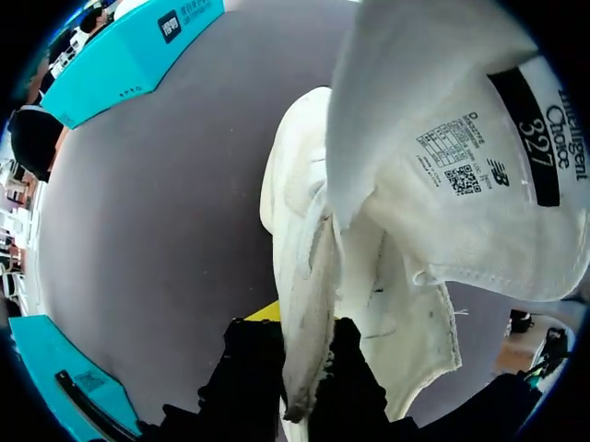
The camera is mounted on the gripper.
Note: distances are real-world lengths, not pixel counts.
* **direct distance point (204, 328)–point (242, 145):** 168 millimetres
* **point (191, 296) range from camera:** 142 millimetres
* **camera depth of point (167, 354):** 129 millimetres
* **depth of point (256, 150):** 166 millimetres
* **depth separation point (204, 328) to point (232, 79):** 43 millimetres
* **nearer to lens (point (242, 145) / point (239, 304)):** point (239, 304)
